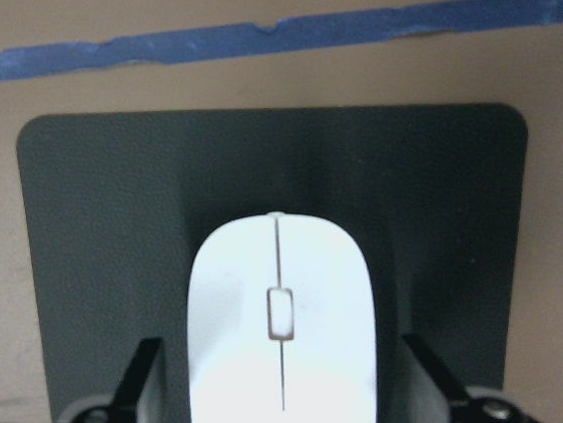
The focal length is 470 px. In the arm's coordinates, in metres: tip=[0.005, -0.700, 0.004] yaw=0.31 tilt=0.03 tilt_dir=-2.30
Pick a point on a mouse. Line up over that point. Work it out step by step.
Mouse: pixel (280, 324)
Where the gripper would land: (278, 354)
Error right in the image ≈ 0.000 m
Error up in the image ≈ 0.019 m
Image right, in the arm's axes = (cos(yaw), sin(yaw)) = (cos(0.31), sin(0.31)) = (0.952, 0.305)
Image up, in the arm's axes = (-sin(yaw), cos(yaw)) = (-0.305, 0.952)
Move = error right · image right + error up · image up = 0.000 · (0.952, 0.305) + 0.019 · (-0.305, 0.952) = (-0.006, 0.018) m
Goal = tip + move = (0.005, -0.700) + (-0.006, 0.018) = (-0.001, -0.682) m
Length of the move = √((-0.006)² + 0.018²) = 0.019 m
Already lined up (within 0.02 m)? 0.019 < 0.02, so yes
